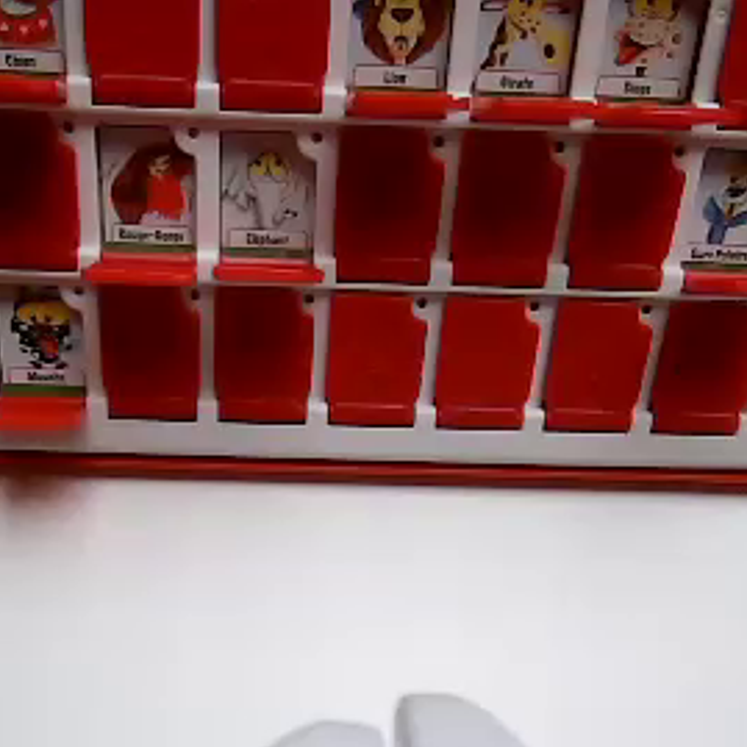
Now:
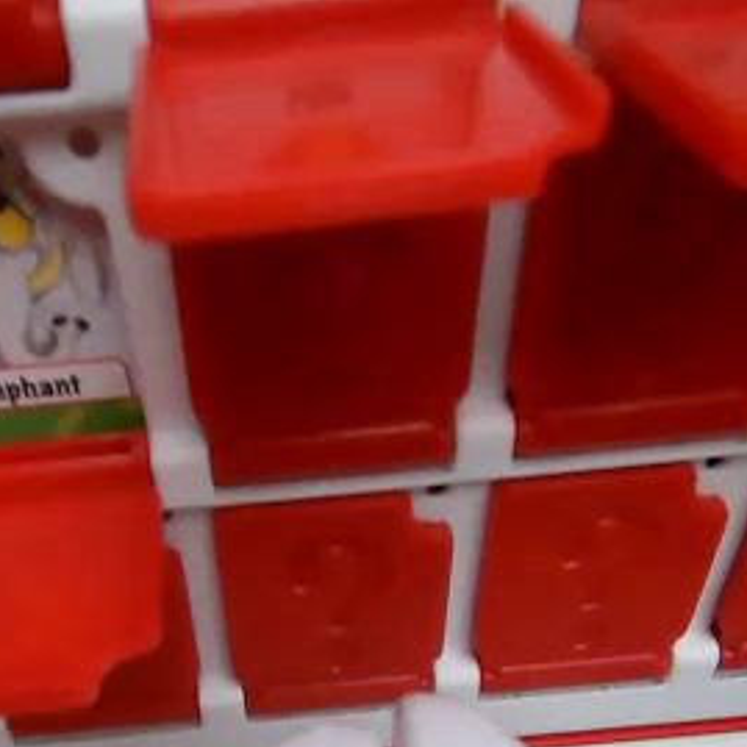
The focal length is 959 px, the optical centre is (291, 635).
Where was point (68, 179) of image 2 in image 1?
[308, 149]
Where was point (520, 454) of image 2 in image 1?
[454, 281]
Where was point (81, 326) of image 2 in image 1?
[294, 214]
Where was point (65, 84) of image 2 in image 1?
[318, 112]
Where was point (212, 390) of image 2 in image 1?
[341, 234]
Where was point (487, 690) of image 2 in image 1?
[438, 424]
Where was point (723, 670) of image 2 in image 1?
[546, 426]
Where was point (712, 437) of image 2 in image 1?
[527, 285]
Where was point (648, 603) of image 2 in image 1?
[510, 377]
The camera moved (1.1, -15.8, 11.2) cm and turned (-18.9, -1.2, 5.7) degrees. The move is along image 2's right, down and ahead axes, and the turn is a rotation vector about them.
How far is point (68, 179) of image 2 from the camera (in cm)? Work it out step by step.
In image 1: (308, 149)
Lens distortion: small
Corrected for the turn = (308, 149) rotated by (18.9, 1.2, -5.7) degrees = (255, -350)
Shift in y = -350 - 179 = -529 px
Pixels from centre = -350 - 635 = -985 px
Depth = (focal length × move down - pixels from centre × move ahead) / shift = (959 × (-15.8) - (-985) × 11.2) / (-529) = (-15152.2 - (-11032)) / (-529) = -4120.2 / (-529) = 7.8 cm
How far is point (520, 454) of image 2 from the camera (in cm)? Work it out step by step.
In image 1: (454, 281)
Lens distortion: small
Corrected for the turn = (454, 281) rotated by (18.9, 1.2, -5.7) degrees = (450, -169)
Shift in y = -169 - 454 = -623 px
Pixels from centre = -169 - 635 = -804 px
Depth = (focal length × move down - pixels from centre × move ahead) / shift = (959 × (-15.8) - (-804) × 11.2) / (-623) = (-15152.2 - (-9004.8)) / (-623) = -6147.4 / (-623) = 9.9 cm
